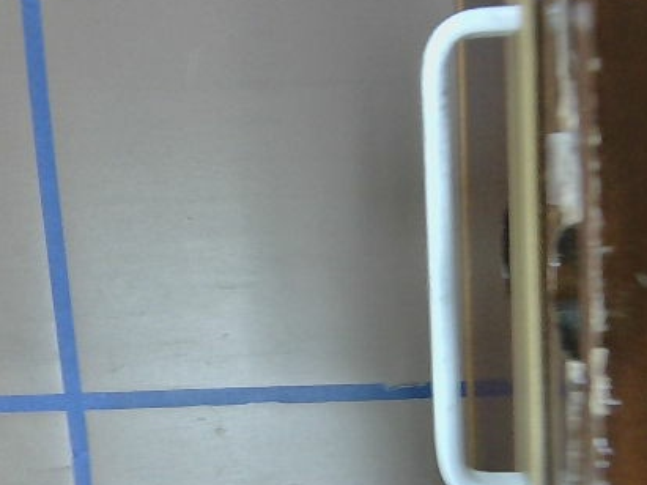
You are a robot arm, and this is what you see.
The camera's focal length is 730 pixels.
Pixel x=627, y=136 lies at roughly 18.3 cm from the camera.
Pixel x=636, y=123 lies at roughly 18.2 cm from the camera.
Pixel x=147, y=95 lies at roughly 39.4 cm from the camera.
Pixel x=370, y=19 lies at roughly 38.8 cm from the camera.
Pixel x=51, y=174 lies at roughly 40.0 cm from the camera.
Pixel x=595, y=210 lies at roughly 18.5 cm from the camera.
